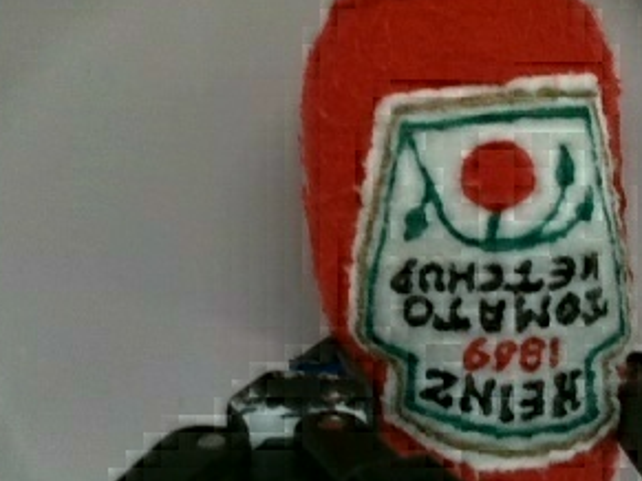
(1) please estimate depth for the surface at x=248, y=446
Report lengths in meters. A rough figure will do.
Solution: About 0.11m
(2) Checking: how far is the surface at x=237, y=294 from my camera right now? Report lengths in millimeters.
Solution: About 178mm
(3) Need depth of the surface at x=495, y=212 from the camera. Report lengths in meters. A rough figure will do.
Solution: About 0.14m
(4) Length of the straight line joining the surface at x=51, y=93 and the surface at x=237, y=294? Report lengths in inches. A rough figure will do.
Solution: About 3in
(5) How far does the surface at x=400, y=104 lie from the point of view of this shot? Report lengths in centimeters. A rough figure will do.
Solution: About 13cm
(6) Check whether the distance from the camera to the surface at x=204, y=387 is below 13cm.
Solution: No
